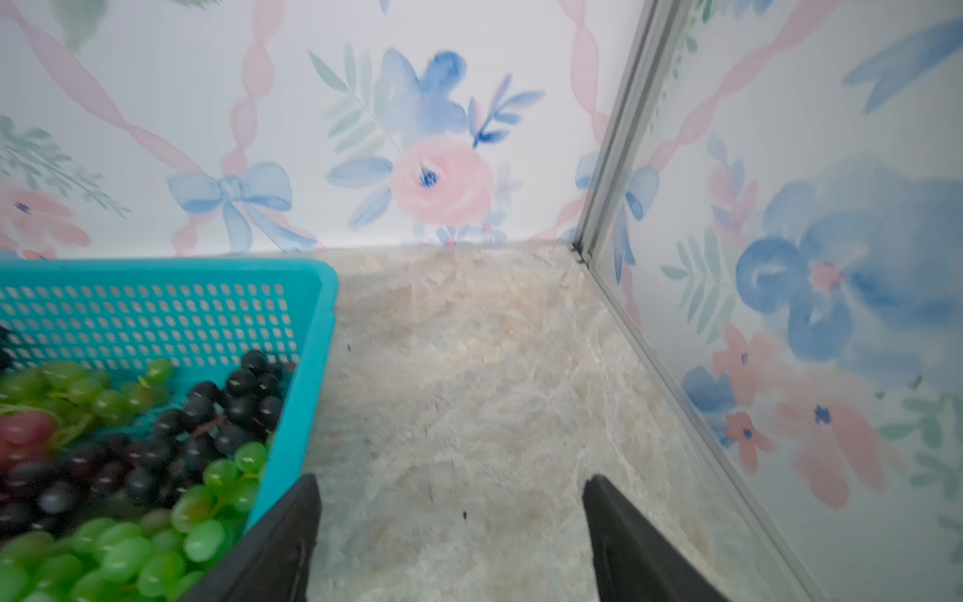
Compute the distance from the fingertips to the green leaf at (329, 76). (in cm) 39.3
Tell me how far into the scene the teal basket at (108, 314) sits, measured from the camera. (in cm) 28.7
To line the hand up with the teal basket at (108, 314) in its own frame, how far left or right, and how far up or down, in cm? 30.6 left / 5.0 down
